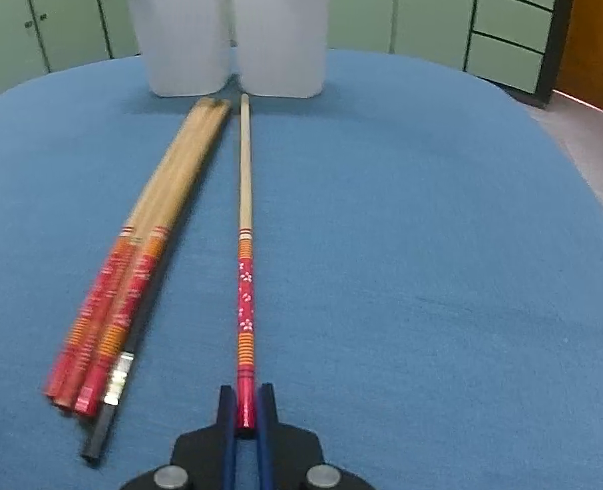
(1) Distance between pixel column 340, row 249 and pixel column 140, row 397 please
(1) 10.1 cm
(2) 6.2 cm
Solution: (1) 10.1 cm
(2) is pixel column 172, row 94 closer than 50 cm to the camera
(1) Yes
(2) No
Solution: (1) Yes
(3) Quick one: depth of pixel column 568, row 324?
(1) 4.9 cm
(2) 15.2 cm
(3) 10.4 cm
(4) 7.2 cm
Solution: (2) 15.2 cm
(4) camera to pixel column 584, row 399 distance pls
(1) 21.5 cm
(2) 12.6 cm
(3) 7.3 cm
(4) 36.9 cm
Solution: (2) 12.6 cm
